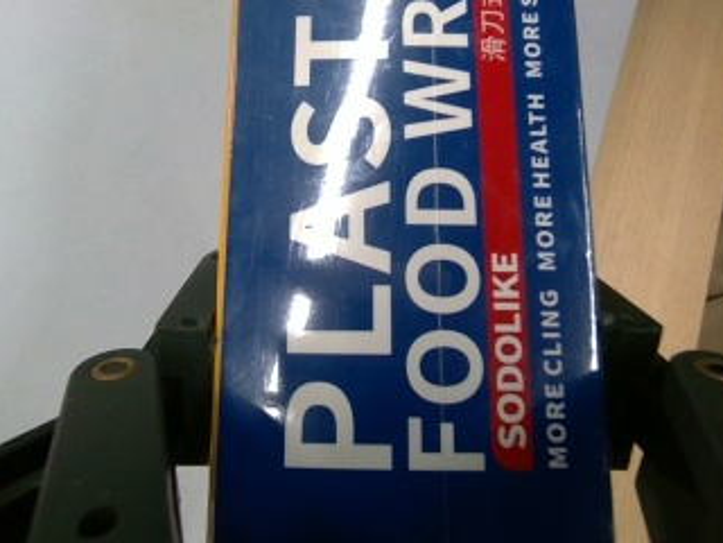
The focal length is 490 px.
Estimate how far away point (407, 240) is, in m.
0.077
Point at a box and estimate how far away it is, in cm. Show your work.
Position in the image: (407, 227)
Opposite edges: (220, 271), (593, 271)
Span in pixels = 593 - 220 = 373 px
True span ≈ 5.8 cm
Distance = focal length · true span / span in pixels = 490 · 5.8 / 373 = 7.6 cm
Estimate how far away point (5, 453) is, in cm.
6.6
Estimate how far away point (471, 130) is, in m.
0.080
